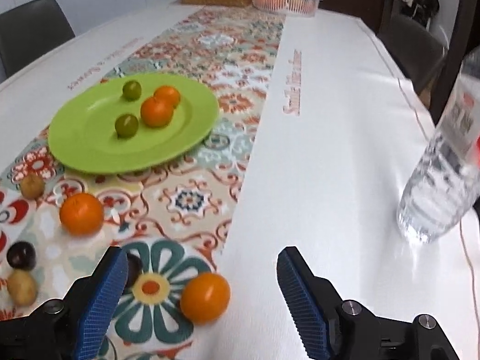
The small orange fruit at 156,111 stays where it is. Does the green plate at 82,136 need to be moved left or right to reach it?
Right

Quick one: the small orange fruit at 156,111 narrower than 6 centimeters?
Yep

